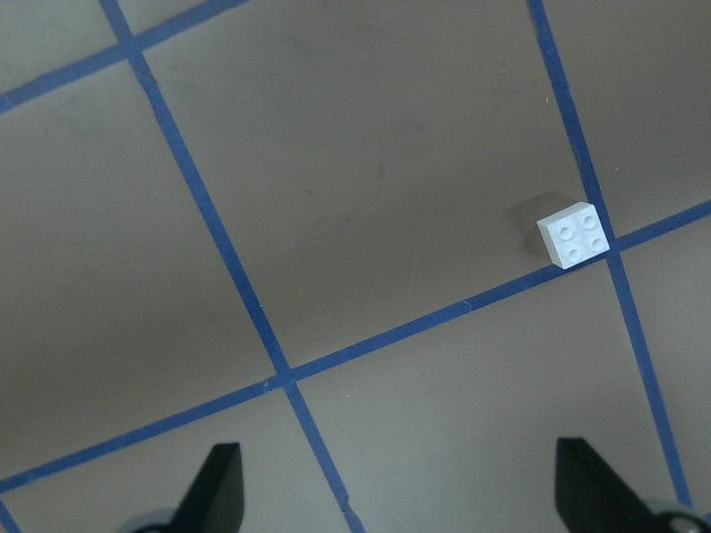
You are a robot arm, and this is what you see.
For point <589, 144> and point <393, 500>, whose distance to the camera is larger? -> Point <393, 500>
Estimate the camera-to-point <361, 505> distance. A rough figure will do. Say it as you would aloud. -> Thirty-eight centimetres
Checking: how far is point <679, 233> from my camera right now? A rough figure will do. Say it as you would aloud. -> Thirty-five centimetres
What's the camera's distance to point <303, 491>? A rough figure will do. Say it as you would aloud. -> Thirty-eight centimetres
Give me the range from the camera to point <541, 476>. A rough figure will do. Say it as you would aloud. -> Thirty-eight centimetres
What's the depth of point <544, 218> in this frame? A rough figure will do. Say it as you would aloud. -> Thirty-four centimetres
